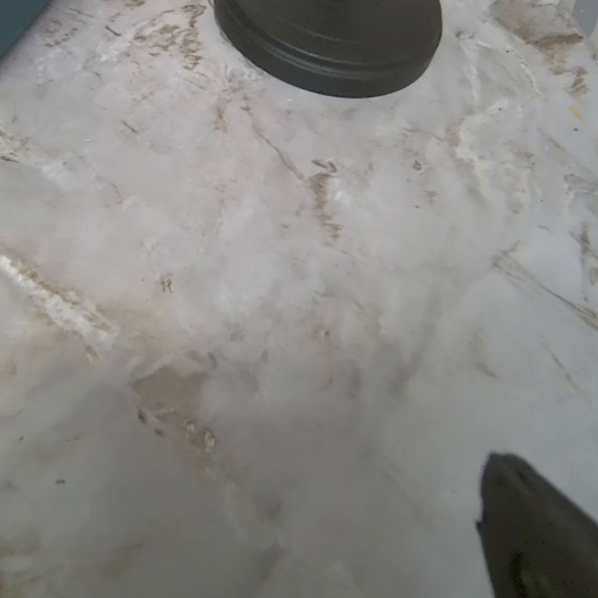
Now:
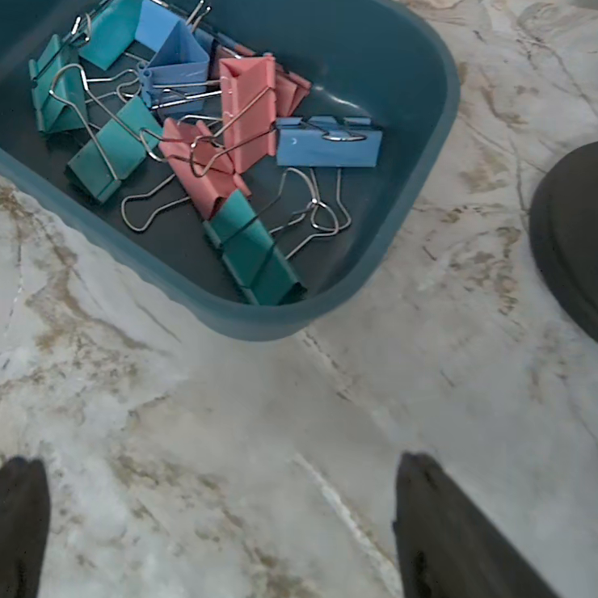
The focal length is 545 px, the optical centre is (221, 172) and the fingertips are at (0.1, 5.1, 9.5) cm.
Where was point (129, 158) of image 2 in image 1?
out of view
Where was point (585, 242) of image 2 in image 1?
out of view
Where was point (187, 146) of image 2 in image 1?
out of view
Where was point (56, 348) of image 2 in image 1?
out of view
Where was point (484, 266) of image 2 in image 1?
[170, 35]
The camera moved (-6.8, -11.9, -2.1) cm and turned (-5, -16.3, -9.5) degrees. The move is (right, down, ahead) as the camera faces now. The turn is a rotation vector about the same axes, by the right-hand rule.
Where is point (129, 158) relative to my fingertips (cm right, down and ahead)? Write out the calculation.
Match in image 1: out of view, so can't triangulate
Depth ~ 27.5 cm
Right of the camera = (x - centre x) * depth / focal length = (129 - 221) * 27.5 / 545 = -4.6 cm
Down from the camera = (y - centre y) * depth / focal length = (158 - 172) * 27.5 / 545 = -0.7 cm
Offset = (right, down, depth) - fingertips = (-4.6, -0.7, 27.5) - (0.1, 5.1, 9.5) = (-4.7, -5.8, 18.0) cm
Between the fingers? no
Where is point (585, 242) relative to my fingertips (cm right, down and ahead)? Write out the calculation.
Match in image 1: out of view, so can't triangulate
Depth ~ 24.7 cm
Right of the camera ~ 16.6 cm
Down from the camera ~ 3.0 cm
Offset = (right, down, depth) - fingertips = (16.6, 3.0, 24.7) - (0.1, 5.1, 9.5) = (16.5, -2.1, 15.2) cm
Between the fingers? no
